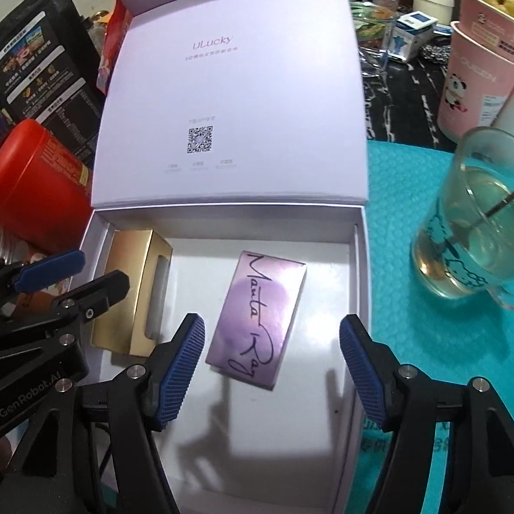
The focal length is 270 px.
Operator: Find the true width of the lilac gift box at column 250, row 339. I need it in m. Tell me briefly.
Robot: Roughly 0.049 meters.
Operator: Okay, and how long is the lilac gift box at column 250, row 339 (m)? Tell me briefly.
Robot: It measures roughly 0.089 meters.
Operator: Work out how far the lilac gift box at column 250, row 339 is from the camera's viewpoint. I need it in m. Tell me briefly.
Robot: 0.172 meters from the camera.
